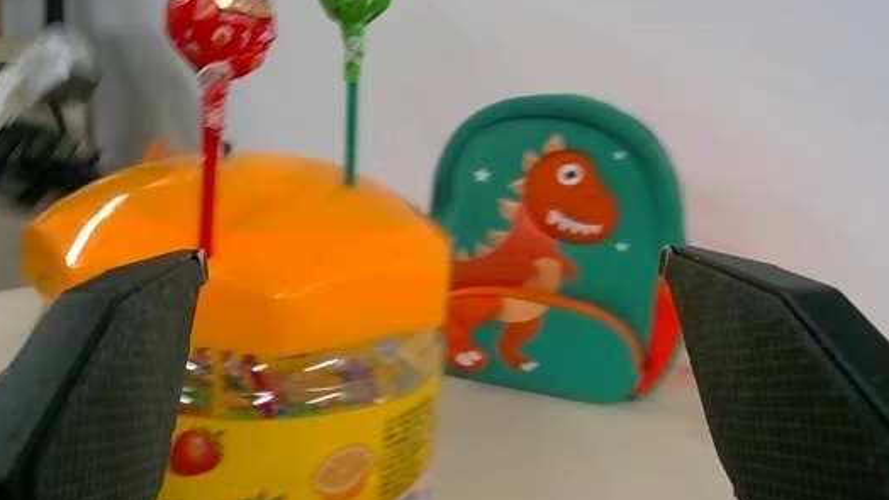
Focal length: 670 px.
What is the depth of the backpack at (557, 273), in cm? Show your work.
Physical size ≈ 26.1 cm
Edges: (557, 95), (557, 395)
Size in pixels = 395 - 95 = 300 px
Depth = focal length × physical size / size in pixels = 670 × 26.1 / 300 = 58.3 cm
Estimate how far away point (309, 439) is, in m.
0.18
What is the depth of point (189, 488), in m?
0.17
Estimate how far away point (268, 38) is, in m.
0.17
